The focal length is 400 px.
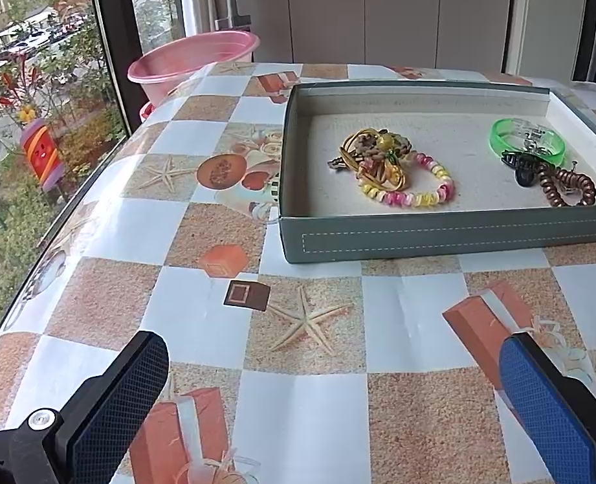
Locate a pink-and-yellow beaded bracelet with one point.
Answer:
(420, 192)

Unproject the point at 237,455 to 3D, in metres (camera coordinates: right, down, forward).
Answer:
(-0.029, 0.096, 0.160)

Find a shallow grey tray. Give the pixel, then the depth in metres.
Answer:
(465, 231), 0.224 metres

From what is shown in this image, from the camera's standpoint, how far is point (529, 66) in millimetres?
1229

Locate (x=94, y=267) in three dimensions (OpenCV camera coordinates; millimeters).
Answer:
(-137, 18, 243)

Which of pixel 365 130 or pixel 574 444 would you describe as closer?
pixel 574 444

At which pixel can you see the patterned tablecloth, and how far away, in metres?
(303,399), 0.181 metres

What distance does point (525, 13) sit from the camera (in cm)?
109.2

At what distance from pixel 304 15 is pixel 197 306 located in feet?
4.72

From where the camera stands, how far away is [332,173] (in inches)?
12.26

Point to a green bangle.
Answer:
(527, 137)

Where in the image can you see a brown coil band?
(568,180)

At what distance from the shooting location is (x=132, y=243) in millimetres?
260

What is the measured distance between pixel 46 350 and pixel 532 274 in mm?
298

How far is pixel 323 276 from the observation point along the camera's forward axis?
238mm

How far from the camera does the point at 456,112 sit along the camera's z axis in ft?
1.25

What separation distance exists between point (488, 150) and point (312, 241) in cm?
20.0

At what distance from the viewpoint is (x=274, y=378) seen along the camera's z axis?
190 mm

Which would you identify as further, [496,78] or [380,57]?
[380,57]

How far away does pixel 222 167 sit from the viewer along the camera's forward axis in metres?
0.33

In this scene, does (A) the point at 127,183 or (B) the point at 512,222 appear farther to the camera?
(A) the point at 127,183

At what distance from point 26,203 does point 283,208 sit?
0.82m
